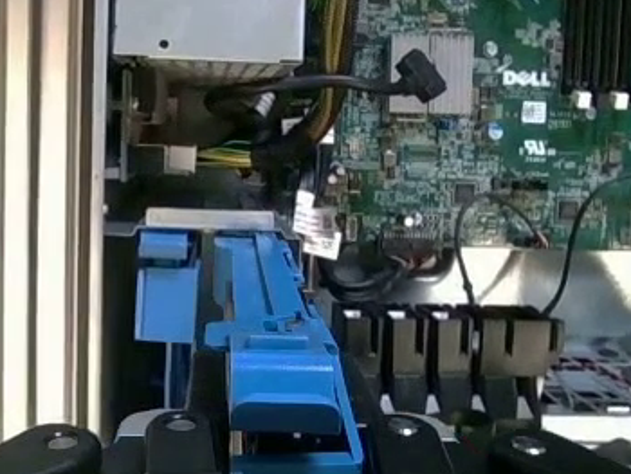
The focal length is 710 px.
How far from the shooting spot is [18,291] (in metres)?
0.39

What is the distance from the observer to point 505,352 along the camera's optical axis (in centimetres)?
33.8

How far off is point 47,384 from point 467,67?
295 mm

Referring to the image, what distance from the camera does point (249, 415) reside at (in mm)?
114

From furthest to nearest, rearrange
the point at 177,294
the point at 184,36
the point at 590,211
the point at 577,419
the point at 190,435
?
the point at 590,211 → the point at 577,419 → the point at 177,294 → the point at 184,36 → the point at 190,435

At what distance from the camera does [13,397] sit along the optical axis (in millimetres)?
399

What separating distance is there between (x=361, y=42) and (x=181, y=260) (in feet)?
0.62

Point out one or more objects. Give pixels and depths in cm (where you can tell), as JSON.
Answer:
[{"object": "disk", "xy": [278, 357], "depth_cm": 12.5}, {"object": "loose cables", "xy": [323, 82]}]

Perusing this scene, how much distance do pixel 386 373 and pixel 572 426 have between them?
0.09 metres

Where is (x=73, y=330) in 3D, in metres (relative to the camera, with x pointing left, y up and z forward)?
(0.140, -0.054, 0.400)

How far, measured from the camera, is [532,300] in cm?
42.5

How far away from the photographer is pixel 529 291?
424 millimetres

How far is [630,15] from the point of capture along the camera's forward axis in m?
0.40

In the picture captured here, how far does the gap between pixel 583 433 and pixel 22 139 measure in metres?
0.32

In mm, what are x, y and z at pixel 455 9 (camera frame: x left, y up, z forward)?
(-75, 123, 387)

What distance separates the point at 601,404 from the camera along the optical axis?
35.4 cm

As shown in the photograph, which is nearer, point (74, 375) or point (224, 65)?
point (224, 65)

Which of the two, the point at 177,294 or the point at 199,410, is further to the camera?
the point at 177,294
